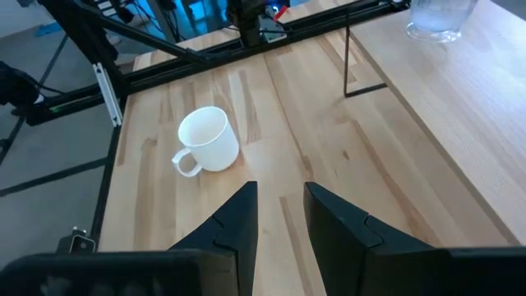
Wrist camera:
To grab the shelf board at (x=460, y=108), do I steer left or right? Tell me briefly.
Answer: Hmm, right.
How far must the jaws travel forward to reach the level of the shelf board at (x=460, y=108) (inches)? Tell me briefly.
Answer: The shelf board at (x=460, y=108): 7.4 inches.
